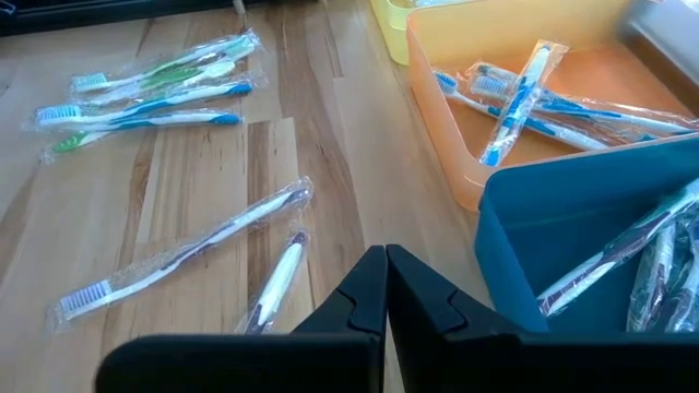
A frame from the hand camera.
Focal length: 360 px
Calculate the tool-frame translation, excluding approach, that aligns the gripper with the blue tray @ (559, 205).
13.5 cm right, 3.9 cm down

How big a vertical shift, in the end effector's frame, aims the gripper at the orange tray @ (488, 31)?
8.6 cm up

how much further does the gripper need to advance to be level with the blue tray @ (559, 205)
13.8 cm

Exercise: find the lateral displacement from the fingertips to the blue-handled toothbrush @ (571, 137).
17.0 cm right

